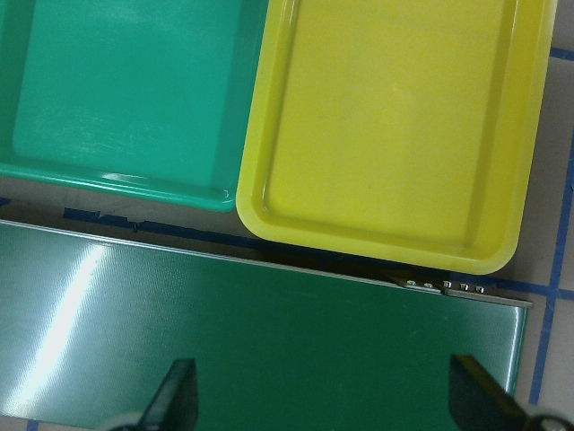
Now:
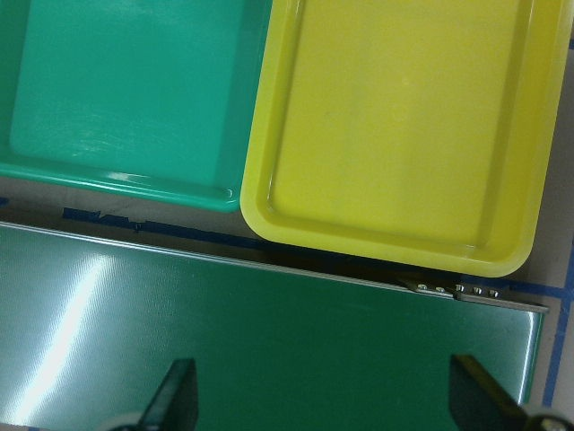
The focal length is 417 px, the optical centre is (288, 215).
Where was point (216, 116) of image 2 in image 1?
[213, 119]
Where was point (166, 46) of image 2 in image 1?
[165, 52]
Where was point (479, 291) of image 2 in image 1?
[466, 287]
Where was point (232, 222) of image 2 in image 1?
[228, 221]
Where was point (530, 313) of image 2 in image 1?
[515, 308]
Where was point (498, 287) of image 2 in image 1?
[485, 284]
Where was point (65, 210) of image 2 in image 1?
[66, 210]
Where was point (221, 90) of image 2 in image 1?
[218, 94]
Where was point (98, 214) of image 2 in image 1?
[97, 214]
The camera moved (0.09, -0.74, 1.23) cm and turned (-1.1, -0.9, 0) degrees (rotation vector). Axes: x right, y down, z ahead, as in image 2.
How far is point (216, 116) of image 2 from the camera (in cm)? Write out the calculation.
Same point in image 1: (213, 119)
Lens distortion: small
Corrected for the turn = (213, 119) rotated by (1.1, 0.9, 0) degrees = (219, 111)
Shift in y = 111 − 116 = -5 px, too small to triangulate
Depth ≈ 38.1 cm
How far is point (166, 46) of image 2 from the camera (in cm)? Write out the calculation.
Same point in image 1: (165, 52)
Lens distortion: small
Corrected for the turn = (165, 52) rotated by (1.1, 0.9, 0) degrees = (171, 43)
Shift in x = 171 − 166 = 5 px, too small to triangulate
Depth ≈ 37.8 cm
